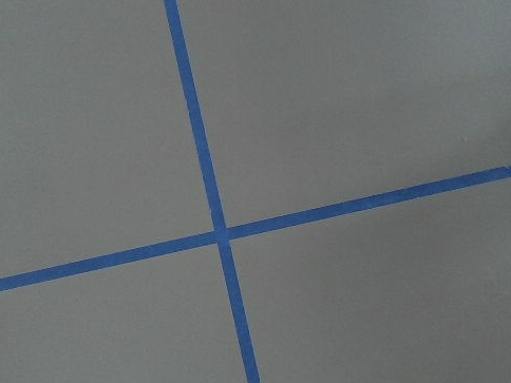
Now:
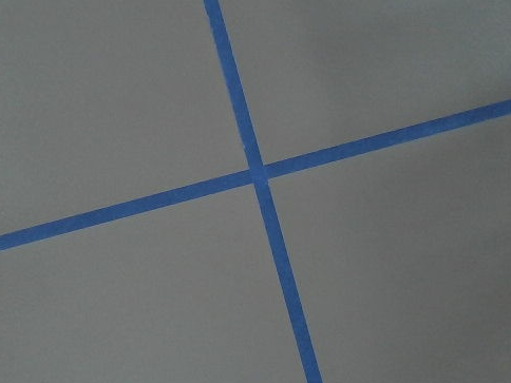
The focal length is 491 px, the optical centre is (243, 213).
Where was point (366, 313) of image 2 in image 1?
[308, 358]
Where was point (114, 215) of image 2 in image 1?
[98, 265]
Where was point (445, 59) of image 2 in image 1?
[384, 144]
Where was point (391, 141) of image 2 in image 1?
[335, 212]
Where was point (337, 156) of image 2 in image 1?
[289, 223]
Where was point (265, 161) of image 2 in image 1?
[228, 225]
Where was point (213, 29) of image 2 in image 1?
[189, 111]
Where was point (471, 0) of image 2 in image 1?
[409, 95]
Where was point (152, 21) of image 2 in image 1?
[138, 102]
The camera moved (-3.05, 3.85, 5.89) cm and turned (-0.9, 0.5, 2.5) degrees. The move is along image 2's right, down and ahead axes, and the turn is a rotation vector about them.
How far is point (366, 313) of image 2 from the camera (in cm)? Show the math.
Same point in image 1: (308, 358)
Lens distortion: small
Corrected for the turn = (308, 358) rotated by (0.9, -0.5, -2.5) degrees = (309, 347)
Shift in x = 309 - 366 = -57 px
Pixels from centre = 309 - 243 = 66 px
Depth = (focal length × move right - pixels from centre × move ahead) / shift = (491 × (-3.05) - 66 × 5.89) / (-57) = (-1497.55 - 388.74) / (-57) = -1886.29 / (-57) = 33.1 cm
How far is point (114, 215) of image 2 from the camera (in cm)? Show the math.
Same point in image 1: (98, 265)
Lens distortion: small
Corrected for the turn = (98, 265) rotated by (0.9, -0.5, -2.5) degrees = (96, 264)
Shift in y = 264 - 215 = 49 px
Pixels from centre = 264 - 213 = 51 px
Depth = (focal length × move down - pixels from centre × move ahead) / shift = (491 × 3.85 - 51 × 5.89) / 49 = (1890.35 - 300.39) / 49 = 1589.96 / 49 = 32.4 cm
